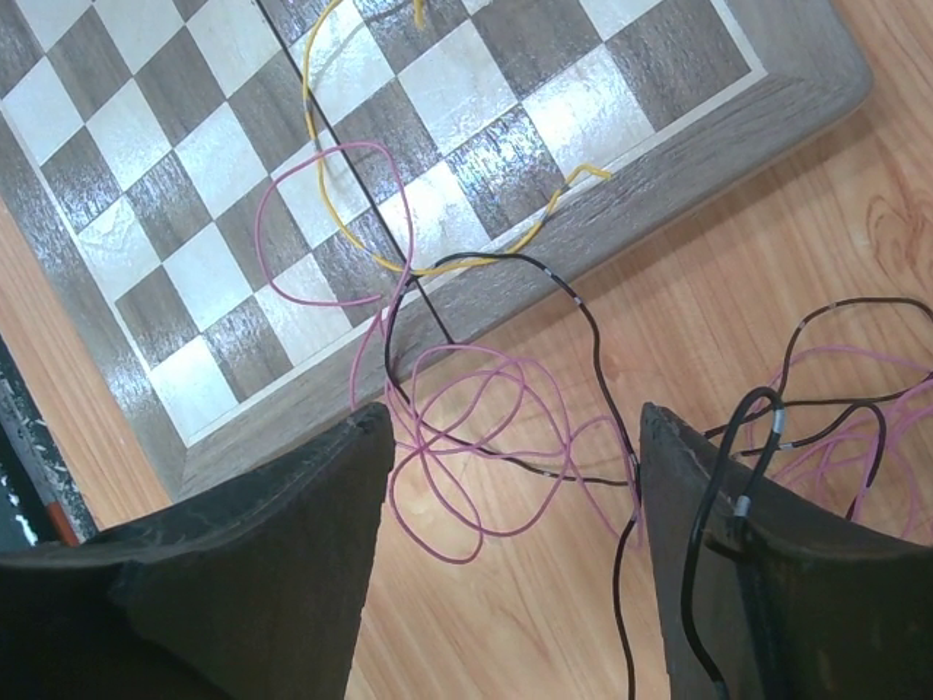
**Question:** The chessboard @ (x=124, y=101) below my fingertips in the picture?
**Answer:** no

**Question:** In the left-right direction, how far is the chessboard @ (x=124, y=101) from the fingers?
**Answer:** left 5.7 in

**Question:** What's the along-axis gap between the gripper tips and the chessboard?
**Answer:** 5.3 in

